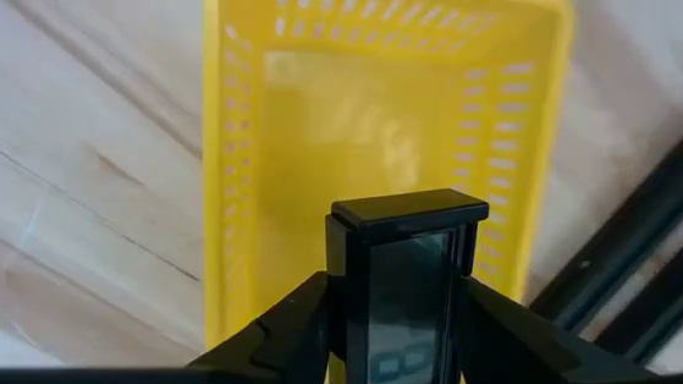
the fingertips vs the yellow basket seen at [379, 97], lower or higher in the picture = lower
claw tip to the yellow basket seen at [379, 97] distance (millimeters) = 98
